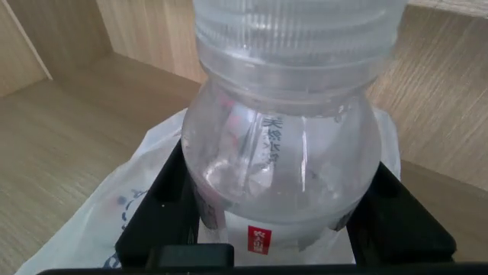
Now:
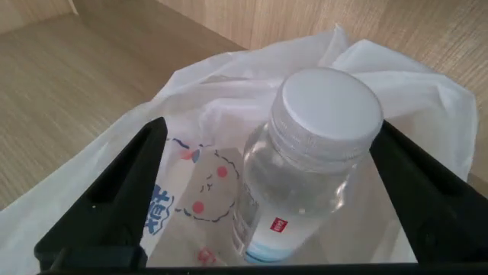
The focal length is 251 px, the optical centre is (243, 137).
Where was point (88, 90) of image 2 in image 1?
[70, 149]
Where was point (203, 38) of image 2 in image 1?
[175, 85]
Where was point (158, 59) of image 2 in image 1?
[134, 110]
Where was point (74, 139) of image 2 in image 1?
[61, 199]
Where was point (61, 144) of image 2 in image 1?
[48, 206]
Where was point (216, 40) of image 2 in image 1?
[187, 86]
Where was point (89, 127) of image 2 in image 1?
[75, 185]
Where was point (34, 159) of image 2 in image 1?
[21, 226]
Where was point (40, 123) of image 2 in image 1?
[24, 189]
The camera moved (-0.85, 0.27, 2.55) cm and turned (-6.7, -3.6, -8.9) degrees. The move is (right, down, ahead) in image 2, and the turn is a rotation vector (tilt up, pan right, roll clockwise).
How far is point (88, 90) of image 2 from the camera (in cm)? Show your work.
Match in image 1: (70, 149)
Lens distortion: small
Corrected for the turn = (70, 149) rotated by (6.7, 3.6, 8.9) degrees = (94, 95)
Shift in x = 94 - 88 = 6 px, too small to triangulate
Depth by eye: about 31.0 cm
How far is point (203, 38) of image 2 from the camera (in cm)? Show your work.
Match in image 1: (175, 85)
Lens distortion: small
Corrected for the turn = (175, 85) rotated by (6.7, 3.6, 8.9) degrees = (201, 46)
Shift in y = 46 - 38 = 8 px, too small to triangulate
Depth by eye: about 38.1 cm
